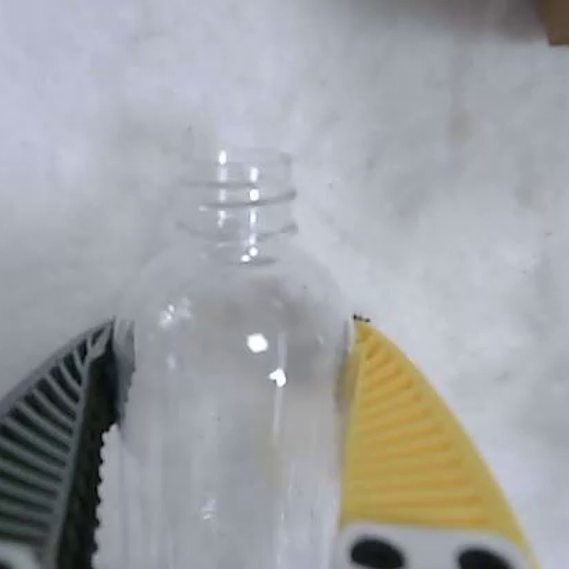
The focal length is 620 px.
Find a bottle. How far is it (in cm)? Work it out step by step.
Pixel: (233, 337)
Edge pixels: (118, 363), (340, 363)
Size in pixels = 340 - 118 = 222 px
Real size ~ 4.8 cm
Depth = focal length * real size / size in pixels = 620 * 4.8 / 222 = 13.4 cm
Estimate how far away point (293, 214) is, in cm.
12.9
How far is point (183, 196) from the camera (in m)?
0.13
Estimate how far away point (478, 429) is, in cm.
13.6
